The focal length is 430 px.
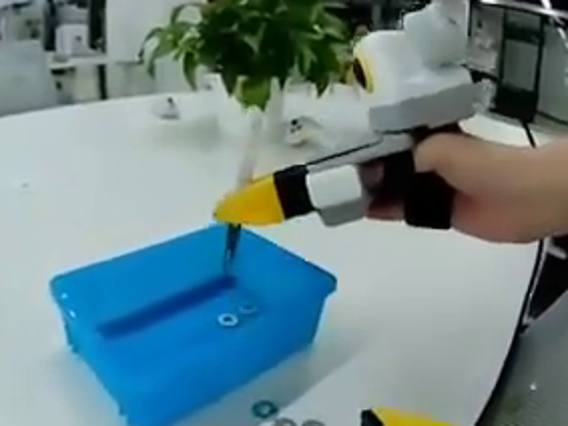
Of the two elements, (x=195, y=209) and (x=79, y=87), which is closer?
(x=195, y=209)

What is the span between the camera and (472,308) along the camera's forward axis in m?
0.375

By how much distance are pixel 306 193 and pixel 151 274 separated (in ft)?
0.451

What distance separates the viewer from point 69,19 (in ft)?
13.860

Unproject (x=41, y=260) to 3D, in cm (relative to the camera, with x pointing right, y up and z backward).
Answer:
(-23.0, -4.8, -35.6)

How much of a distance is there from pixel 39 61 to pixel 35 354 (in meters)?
1.646

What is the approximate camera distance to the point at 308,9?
0.716 meters

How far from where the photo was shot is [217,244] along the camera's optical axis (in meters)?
0.351

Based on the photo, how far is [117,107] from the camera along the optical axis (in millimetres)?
1037

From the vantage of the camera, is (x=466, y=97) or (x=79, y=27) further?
(x=79, y=27)

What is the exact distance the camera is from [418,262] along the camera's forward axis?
0.446m

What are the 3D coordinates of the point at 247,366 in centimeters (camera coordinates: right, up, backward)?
(-1.9, -9.7, -25.6)

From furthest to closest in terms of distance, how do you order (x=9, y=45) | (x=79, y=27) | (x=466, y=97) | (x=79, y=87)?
(x=79, y=87) → (x=79, y=27) → (x=9, y=45) → (x=466, y=97)

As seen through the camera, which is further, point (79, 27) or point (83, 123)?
point (79, 27)

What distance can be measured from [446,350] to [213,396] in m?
0.193

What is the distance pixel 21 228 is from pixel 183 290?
0.738 ft

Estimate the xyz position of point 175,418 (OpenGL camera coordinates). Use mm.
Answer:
(-57, -122, -222)

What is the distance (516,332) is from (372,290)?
152 mm

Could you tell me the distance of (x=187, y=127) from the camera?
874 millimetres

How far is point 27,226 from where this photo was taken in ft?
1.354

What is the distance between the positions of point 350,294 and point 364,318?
3.5cm

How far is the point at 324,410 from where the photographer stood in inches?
9.91

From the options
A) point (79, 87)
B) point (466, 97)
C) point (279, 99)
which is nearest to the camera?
point (466, 97)
